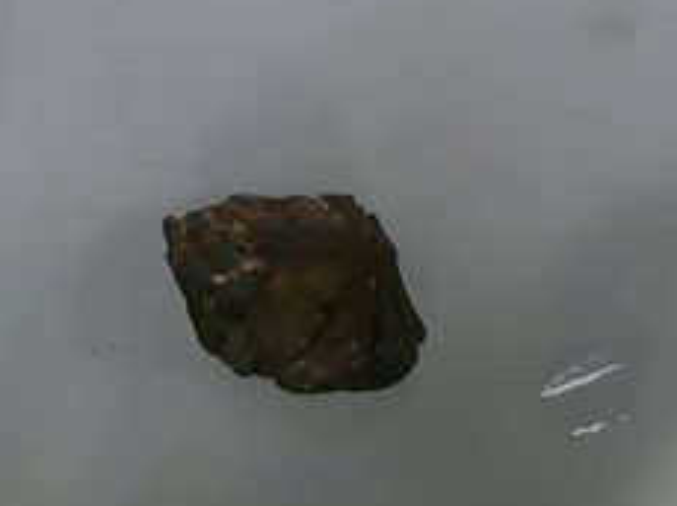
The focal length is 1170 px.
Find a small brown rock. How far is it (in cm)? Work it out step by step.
Position in the image: (294, 291)
Endpoints: (181, 294), (406, 294)
Apparent span = 406 − 181 = 225 px
Real span ≈ 2.2 cm
Depth = focal length × real span ÷ apparent span = 1170 × 2.2 ÷ 225 = 11.4 cm
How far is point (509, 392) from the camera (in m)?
0.131
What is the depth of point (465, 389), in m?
0.131
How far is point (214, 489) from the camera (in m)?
0.137
